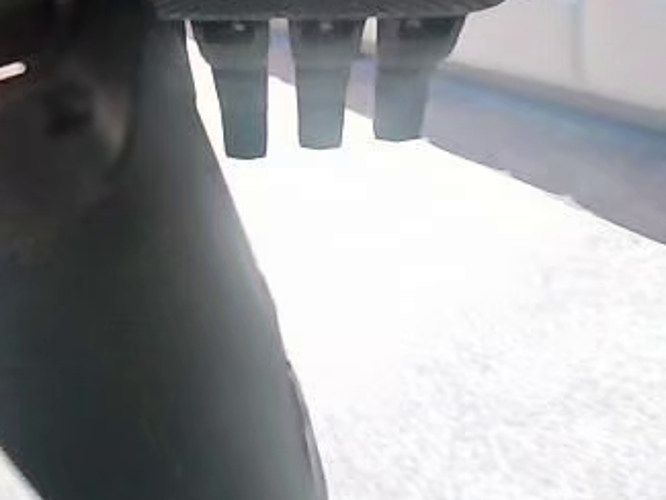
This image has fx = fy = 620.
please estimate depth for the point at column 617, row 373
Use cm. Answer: About 56.4 centimeters.
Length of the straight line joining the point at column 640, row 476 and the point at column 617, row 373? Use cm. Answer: It's about 10.0 centimeters.
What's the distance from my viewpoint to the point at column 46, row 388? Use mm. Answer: The camera is 64 millimeters from the point at column 46, row 388.
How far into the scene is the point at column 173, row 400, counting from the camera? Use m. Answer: Approximately 0.069 meters.
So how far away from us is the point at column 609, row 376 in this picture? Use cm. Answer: The camera is 56.3 centimeters from the point at column 609, row 376.
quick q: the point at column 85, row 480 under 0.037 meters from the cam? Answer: no
